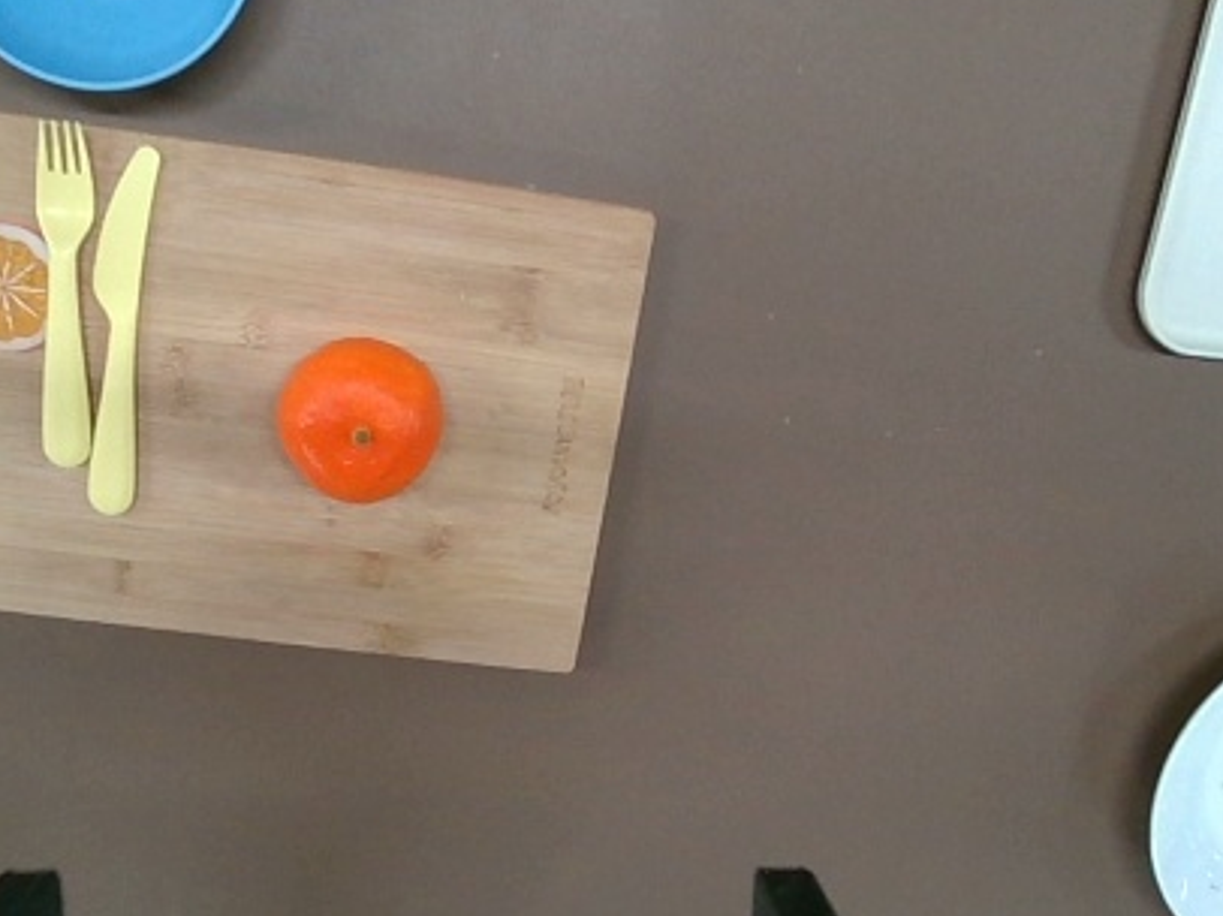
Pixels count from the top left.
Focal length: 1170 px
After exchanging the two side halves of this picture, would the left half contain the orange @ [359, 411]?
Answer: No
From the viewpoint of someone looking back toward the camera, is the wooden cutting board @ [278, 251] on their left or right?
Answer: Right
